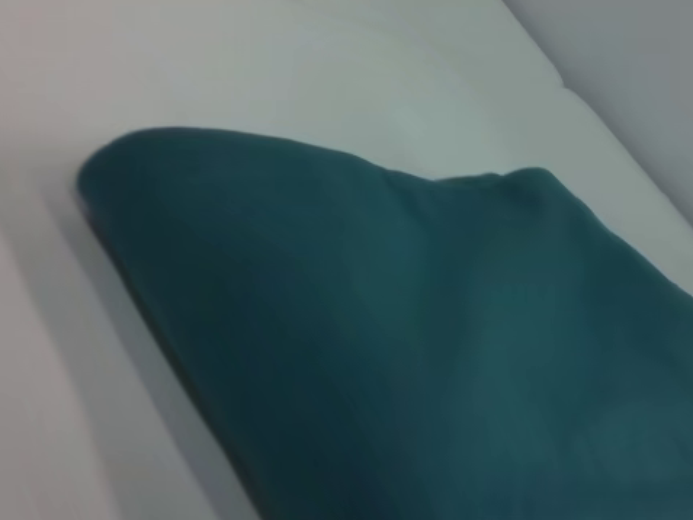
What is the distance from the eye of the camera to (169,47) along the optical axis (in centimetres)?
35.4

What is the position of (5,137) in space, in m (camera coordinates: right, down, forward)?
(-0.096, -0.035, 0.257)

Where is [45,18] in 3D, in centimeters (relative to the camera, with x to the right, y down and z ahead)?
(-10.2, -8.3, 31.0)

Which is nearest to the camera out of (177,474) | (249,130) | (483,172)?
(177,474)

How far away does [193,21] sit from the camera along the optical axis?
382 millimetres

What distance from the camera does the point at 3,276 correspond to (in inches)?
8.76

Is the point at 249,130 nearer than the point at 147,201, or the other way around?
the point at 147,201

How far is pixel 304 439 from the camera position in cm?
21.4

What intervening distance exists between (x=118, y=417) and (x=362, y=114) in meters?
0.25

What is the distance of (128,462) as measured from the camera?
20.9cm

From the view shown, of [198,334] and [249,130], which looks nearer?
[198,334]

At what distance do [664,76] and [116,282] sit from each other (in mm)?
635

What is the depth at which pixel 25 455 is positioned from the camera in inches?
7.61

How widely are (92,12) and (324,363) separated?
0.18m

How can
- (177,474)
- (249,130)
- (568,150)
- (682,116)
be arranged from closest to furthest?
(177,474) < (249,130) < (568,150) < (682,116)

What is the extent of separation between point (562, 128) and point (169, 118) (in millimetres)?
431

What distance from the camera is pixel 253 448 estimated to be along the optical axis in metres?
0.22

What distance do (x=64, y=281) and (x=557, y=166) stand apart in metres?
0.43

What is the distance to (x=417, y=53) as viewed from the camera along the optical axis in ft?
1.84

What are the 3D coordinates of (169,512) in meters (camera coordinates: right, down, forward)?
(-0.041, 0.058, 0.207)

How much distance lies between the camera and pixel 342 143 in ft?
1.31

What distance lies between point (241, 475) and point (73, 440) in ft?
0.15
